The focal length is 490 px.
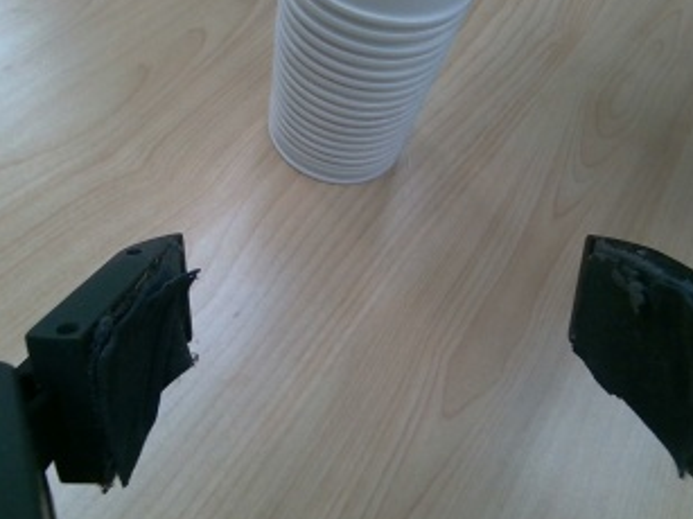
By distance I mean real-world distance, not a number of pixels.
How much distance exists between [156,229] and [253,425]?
9.6 cm

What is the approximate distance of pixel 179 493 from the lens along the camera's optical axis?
0.564 ft

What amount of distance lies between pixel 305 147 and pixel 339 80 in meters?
0.047

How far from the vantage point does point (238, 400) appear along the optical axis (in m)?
0.190

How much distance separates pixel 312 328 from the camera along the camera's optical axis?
209 millimetres

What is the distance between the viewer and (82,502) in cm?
16.5

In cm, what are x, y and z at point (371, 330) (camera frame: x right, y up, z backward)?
(1.1, -3.1, -21.4)

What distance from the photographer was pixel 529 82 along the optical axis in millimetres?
309

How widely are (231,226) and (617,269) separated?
0.176m

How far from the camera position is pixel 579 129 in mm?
298

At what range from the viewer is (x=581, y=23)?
13.72 inches

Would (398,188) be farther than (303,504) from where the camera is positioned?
Yes

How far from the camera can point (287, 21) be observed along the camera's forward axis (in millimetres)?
185

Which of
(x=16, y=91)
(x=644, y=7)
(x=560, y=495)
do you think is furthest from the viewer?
(x=644, y=7)

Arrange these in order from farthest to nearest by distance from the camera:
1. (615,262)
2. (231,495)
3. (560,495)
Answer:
(560,495) > (231,495) > (615,262)

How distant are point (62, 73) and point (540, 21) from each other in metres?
0.304

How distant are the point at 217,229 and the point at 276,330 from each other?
0.180 feet

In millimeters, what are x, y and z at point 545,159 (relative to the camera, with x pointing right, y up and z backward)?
(113, 57, -281)

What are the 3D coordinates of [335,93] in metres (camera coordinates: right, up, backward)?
(-0.005, 0.066, -0.195)

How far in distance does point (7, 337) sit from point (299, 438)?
0.119 meters

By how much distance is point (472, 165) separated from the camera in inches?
10.57

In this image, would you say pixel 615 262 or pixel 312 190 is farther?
pixel 312 190
